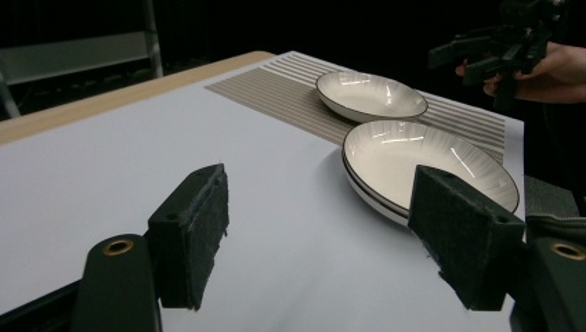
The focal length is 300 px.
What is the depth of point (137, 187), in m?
0.292
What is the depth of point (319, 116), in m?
0.461
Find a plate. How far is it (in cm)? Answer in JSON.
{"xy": [366, 97], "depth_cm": 54.8}
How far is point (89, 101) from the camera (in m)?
0.433
